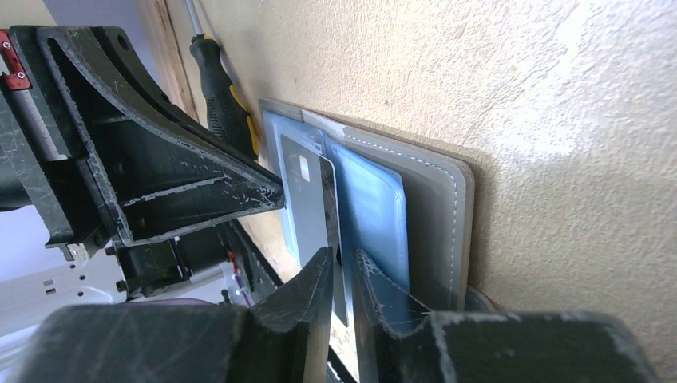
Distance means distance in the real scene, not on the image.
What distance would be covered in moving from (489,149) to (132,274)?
462 mm

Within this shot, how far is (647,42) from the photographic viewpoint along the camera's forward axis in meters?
0.053

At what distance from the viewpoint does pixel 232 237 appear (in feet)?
1.540

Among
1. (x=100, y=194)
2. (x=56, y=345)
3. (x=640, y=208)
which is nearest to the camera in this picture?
(x=56, y=345)

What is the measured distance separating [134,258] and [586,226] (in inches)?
18.99

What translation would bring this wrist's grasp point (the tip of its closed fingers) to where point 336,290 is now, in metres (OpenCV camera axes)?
(-0.002, 0.017, 0.011)

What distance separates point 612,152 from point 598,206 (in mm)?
11

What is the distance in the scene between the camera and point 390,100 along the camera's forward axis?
111 millimetres

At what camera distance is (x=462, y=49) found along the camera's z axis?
82 millimetres

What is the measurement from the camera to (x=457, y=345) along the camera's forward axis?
0.031 m

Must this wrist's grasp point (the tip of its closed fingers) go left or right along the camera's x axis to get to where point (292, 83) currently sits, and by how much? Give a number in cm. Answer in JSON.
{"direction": "left", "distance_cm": 2.4}

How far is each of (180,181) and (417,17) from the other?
5.49 inches

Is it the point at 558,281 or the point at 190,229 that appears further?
the point at 190,229

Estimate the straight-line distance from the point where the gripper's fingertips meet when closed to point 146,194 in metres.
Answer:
0.101

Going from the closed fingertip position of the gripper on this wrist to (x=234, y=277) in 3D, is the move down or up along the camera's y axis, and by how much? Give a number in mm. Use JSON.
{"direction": "down", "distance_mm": 99}

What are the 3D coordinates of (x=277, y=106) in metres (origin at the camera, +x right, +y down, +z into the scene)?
(-0.036, -0.048, 0.186)

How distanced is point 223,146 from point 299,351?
5.83 inches

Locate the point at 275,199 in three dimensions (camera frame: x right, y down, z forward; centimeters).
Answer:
(-3.8, 0.2, 19.3)

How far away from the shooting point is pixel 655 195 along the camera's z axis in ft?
0.193

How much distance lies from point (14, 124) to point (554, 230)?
0.185 metres

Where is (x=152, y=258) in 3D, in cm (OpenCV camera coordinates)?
(-24.7, 8.0, 44.2)

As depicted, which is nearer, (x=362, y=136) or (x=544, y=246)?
(x=544, y=246)

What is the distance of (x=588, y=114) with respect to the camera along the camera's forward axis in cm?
6.4

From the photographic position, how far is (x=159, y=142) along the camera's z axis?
6.53 inches

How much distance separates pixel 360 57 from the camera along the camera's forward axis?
11.6cm

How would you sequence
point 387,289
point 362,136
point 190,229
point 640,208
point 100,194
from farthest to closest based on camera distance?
point 190,229
point 100,194
point 362,136
point 387,289
point 640,208

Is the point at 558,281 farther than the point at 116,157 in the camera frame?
No
